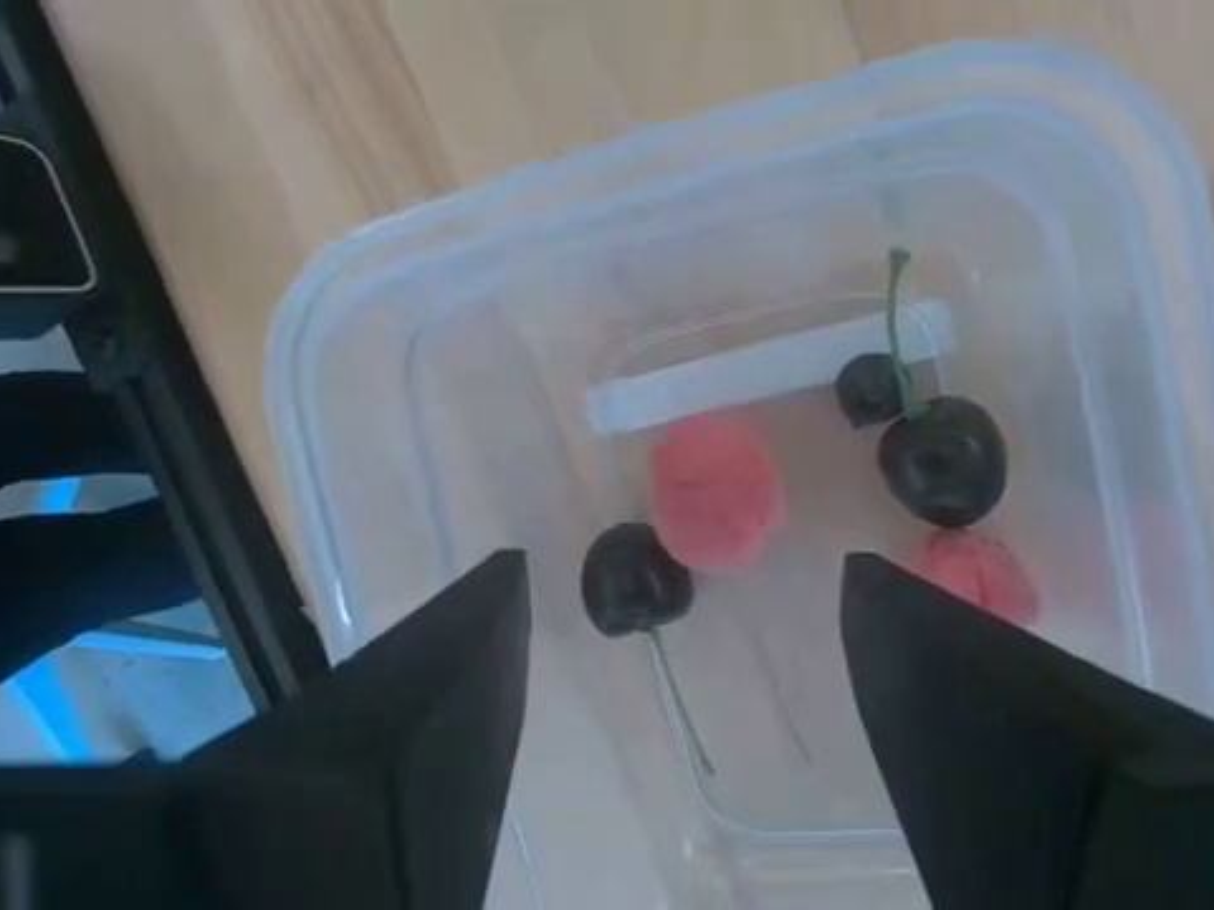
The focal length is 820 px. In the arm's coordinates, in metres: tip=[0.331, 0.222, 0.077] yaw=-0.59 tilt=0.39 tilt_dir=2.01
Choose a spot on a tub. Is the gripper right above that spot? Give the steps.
Tub: at (355, 302)
Where the gripper would land: (795, 484)
Gap right in the image ≈ -0.051 m
Gap up in the image ≈ 0.039 m
Image right, in the arm's axes = (cos(yaw), sin(yaw)) = (cos(-0.59), sin(-0.59)) = (0.831, -0.556)
Image up, in the arm's axes = (-sin(yaw), cos(yaw)) = (0.556, 0.831)
Move = gap right × image right + gap up × image up = -0.051 × (0.831, -0.556) + 0.039 × (0.556, 0.831) = (-0.021, 0.061) m
Target = tip + move = (0.331, 0.222) + (-0.021, 0.061) = (0.310, 0.283) m
Length of the move = √((-0.021)² + 0.061²) = 0.065 m
Lined up (within 0.02 m)? 0.065 ≥ 0.02, so no
